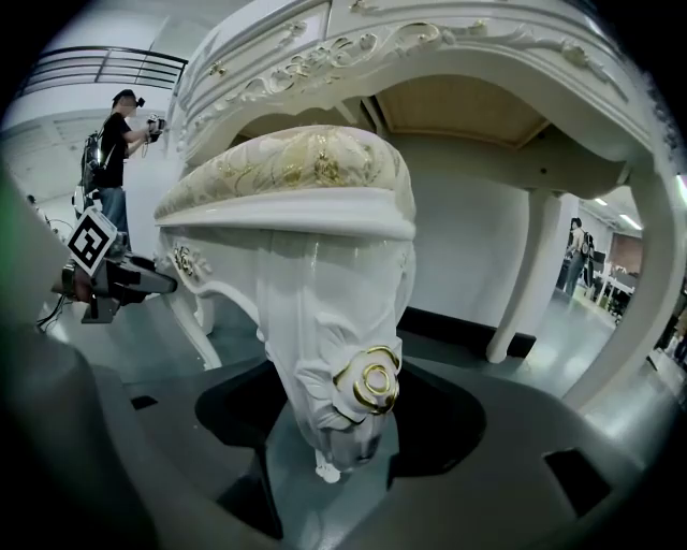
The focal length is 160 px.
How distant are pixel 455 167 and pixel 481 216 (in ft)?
0.498

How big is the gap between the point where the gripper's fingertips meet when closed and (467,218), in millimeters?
492

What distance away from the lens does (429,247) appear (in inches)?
17.76

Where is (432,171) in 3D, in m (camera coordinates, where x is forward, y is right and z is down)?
(0.363, 0.241, -0.280)

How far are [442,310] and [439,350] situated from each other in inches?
5.43

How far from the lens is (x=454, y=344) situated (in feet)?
1.610

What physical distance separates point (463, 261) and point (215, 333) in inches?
34.06

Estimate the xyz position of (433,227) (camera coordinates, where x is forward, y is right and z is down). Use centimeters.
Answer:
(42.7, 26.3, -13.9)

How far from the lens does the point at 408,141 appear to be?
347 mm

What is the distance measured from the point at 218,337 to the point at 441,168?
0.875 m

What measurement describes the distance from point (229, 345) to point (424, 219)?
73.5 cm

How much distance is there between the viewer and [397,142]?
0.359m

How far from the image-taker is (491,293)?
409 mm

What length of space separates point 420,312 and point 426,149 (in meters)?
0.504

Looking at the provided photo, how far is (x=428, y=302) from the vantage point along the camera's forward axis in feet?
1.684

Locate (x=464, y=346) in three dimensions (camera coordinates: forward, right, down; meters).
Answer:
(0.473, 0.434, 0.256)

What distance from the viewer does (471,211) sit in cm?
36.2

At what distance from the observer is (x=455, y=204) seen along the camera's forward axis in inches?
14.80

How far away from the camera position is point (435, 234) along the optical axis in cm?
43.1
